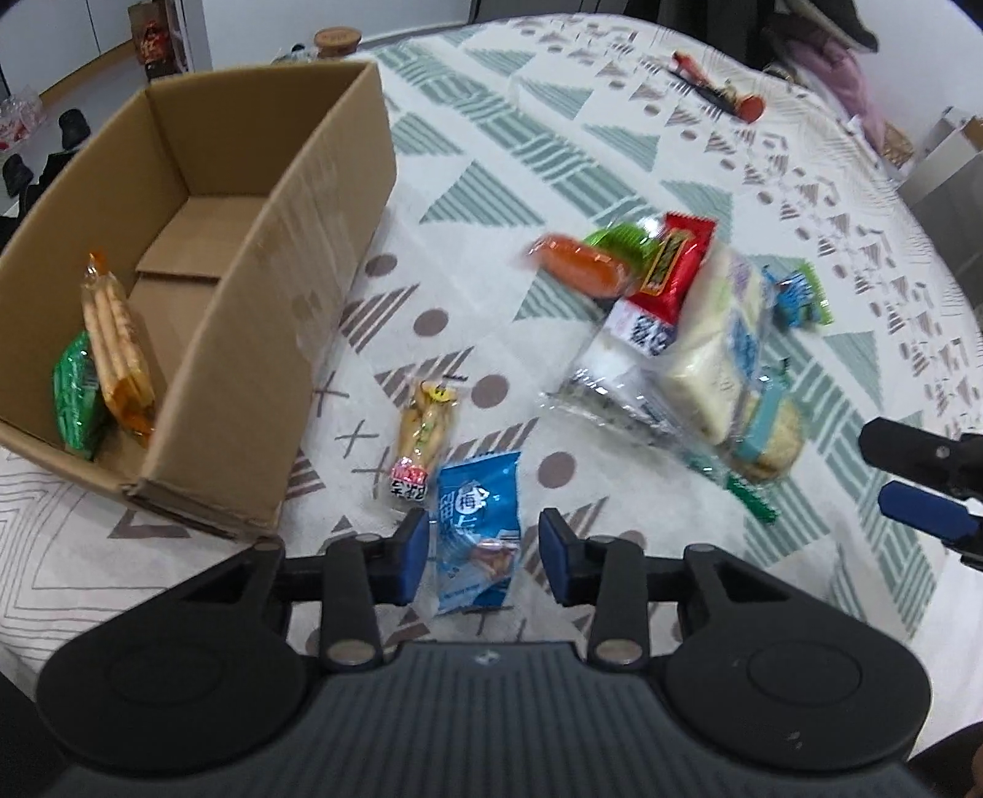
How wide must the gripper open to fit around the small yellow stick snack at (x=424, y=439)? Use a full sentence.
The width of the small yellow stick snack at (x=424, y=439) is 19 millimetres.
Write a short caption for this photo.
A black gripper hovers over wrapped snacks on a patterned tablecloth beside an open cardboard box.
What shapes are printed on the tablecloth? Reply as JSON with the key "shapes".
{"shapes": ["triangles", "dots", "crosses"]}
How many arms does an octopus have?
Eight arms
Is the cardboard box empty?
No, it has wrapped snacks inside.
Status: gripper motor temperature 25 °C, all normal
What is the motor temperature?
25 °C
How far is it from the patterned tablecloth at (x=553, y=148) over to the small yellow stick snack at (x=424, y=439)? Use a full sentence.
As the crow flies, the patterned tablecloth at (x=553, y=148) to the small yellow stick snack at (x=424, y=439) is 255 millimetres.
